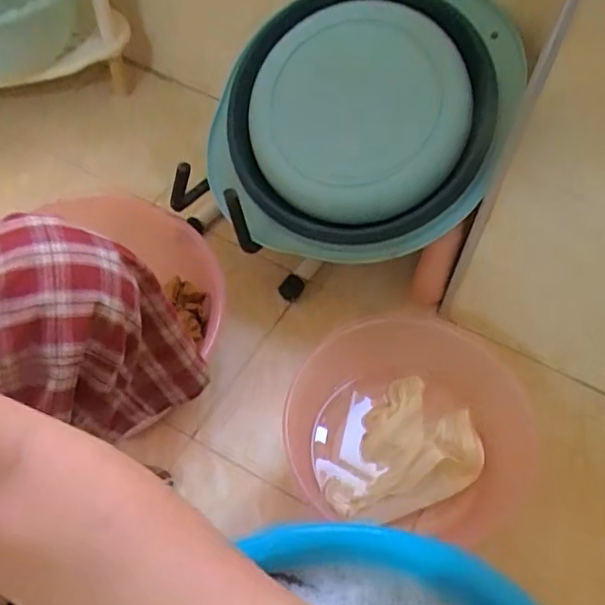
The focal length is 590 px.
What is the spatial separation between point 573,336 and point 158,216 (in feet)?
1.904

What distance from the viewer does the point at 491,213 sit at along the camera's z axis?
2.321 feet

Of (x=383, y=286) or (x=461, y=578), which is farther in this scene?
(x=383, y=286)

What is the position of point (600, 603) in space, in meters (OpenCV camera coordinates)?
(0.365, 0.368, 0.703)

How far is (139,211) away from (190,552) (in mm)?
612

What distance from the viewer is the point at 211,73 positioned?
46.66 inches

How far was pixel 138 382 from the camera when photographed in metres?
0.519

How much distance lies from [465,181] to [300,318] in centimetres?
29.0

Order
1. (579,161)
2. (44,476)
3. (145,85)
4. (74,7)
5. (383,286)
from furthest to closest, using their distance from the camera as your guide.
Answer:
(145,85) > (74,7) > (383,286) > (579,161) > (44,476)

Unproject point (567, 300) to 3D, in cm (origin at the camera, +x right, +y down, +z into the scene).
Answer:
(33.7, -0.3, 74.0)

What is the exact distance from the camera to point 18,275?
1.176 feet

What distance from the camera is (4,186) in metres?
1.046

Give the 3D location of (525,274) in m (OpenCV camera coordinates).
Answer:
(0.285, -0.036, 0.744)

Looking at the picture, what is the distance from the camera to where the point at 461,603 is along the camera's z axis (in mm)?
531

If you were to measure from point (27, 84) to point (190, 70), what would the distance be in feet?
1.015

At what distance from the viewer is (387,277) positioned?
87.6cm

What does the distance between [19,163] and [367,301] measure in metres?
0.657

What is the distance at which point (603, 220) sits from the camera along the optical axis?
2.030 ft

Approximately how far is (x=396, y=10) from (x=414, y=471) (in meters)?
0.566

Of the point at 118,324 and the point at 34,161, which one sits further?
the point at 34,161

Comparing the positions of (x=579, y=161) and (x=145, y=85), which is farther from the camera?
(x=145, y=85)

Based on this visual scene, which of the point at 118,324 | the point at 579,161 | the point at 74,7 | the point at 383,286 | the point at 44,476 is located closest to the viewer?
the point at 44,476

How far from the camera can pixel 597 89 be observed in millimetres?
544
